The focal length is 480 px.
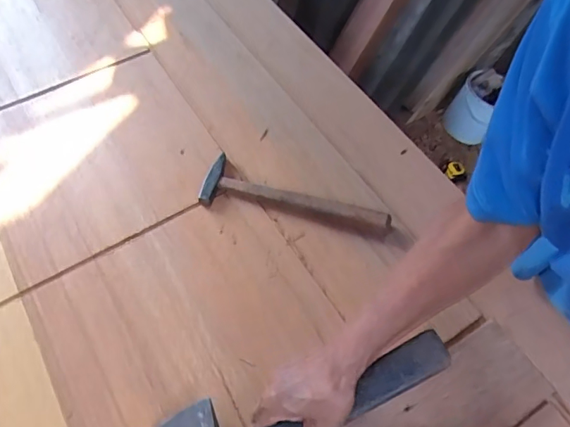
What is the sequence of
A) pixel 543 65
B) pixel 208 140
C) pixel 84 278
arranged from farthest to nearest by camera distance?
1. pixel 208 140
2. pixel 84 278
3. pixel 543 65

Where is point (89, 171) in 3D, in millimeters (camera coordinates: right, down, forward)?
(-299, -64, 737)

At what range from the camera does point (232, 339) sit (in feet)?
2.057

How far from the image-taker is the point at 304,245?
2.277 ft

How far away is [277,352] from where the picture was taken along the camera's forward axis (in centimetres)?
61.9

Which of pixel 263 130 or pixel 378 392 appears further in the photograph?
pixel 263 130

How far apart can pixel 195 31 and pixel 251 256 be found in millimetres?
490

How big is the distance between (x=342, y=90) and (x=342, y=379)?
0.538m

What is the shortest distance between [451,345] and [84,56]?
0.773 meters

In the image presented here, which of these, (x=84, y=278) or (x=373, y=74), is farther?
(x=373, y=74)

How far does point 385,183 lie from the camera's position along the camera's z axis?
76.7 centimetres

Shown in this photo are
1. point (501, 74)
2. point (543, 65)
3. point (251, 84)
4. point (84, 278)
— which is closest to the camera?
point (543, 65)

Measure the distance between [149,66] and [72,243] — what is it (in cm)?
36.4

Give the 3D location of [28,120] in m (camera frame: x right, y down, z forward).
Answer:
(-0.423, -0.154, 0.790)

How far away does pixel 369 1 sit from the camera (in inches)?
55.28

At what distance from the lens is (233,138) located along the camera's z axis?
0.799 m

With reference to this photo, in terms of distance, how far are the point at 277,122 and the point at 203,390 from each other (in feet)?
1.423

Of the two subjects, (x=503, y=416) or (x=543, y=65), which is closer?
(x=543, y=65)

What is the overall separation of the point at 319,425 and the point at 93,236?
41.1 cm

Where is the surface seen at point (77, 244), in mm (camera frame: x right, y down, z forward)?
(-293, 44, 685)

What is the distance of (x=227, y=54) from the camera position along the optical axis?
2.966ft

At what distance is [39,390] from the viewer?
59.1 cm

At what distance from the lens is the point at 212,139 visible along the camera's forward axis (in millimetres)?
791
